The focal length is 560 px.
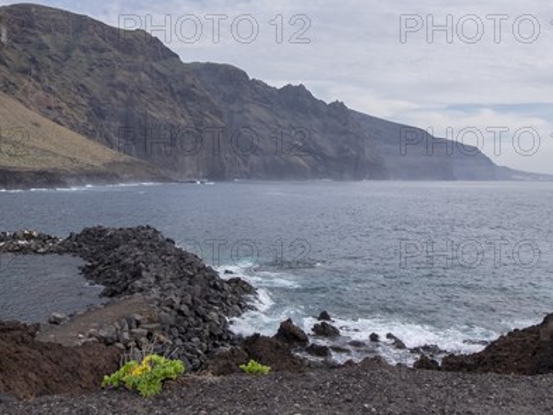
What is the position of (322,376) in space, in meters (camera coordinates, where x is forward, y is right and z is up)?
(11.08, 0.90, -3.29)

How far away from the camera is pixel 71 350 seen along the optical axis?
15.4 m

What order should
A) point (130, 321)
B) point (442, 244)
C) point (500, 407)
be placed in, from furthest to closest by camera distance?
point (442, 244) > point (130, 321) > point (500, 407)

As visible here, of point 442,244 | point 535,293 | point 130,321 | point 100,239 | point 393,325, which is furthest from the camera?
point 442,244

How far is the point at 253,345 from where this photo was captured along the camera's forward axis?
1957cm

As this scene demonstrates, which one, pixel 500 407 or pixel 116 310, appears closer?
pixel 500 407

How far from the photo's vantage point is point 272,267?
3997 centimetres

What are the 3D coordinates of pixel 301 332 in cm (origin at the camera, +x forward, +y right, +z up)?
(2305, 102, -510)

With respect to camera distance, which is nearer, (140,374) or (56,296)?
(140,374)

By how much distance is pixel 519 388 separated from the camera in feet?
35.8

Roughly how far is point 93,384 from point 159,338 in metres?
6.84

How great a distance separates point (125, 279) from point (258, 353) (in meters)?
14.5

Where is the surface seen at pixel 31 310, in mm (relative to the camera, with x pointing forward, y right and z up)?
(24836, -11006, -4611)

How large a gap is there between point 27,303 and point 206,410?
1989cm

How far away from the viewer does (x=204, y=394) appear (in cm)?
984

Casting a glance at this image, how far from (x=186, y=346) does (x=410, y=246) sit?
3372 cm

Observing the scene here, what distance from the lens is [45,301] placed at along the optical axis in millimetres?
26690

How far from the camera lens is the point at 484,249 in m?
52.3

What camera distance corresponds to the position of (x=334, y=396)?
998cm

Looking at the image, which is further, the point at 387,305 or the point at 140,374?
the point at 387,305

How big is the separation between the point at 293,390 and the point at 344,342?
14.2m

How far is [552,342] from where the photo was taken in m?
17.1

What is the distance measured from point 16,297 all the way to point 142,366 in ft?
63.8
